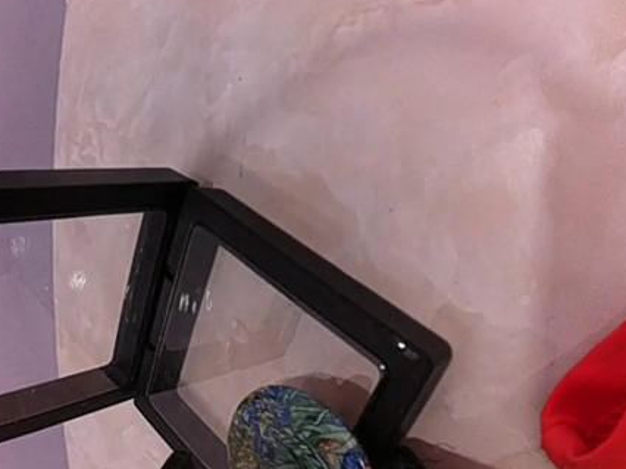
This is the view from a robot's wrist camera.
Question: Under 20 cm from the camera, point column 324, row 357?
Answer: yes

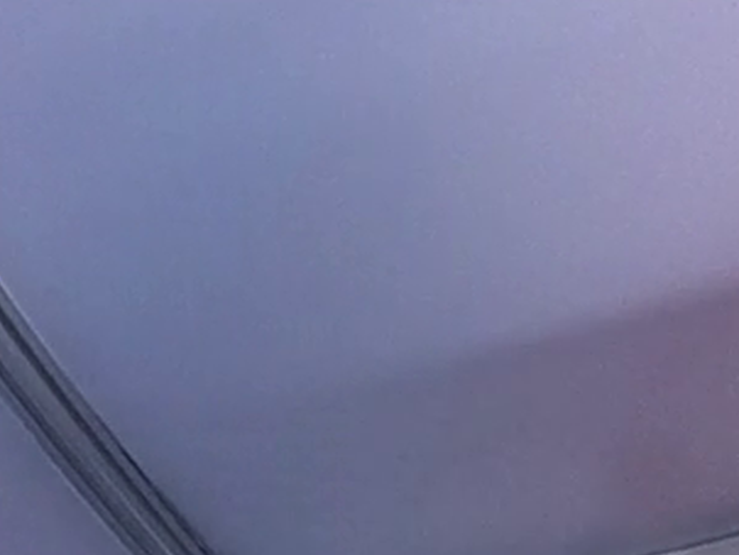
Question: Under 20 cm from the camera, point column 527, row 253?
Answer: no

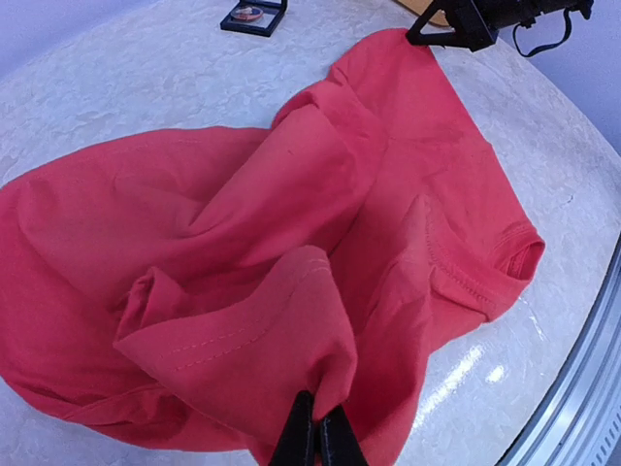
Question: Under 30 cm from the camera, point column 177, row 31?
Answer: no

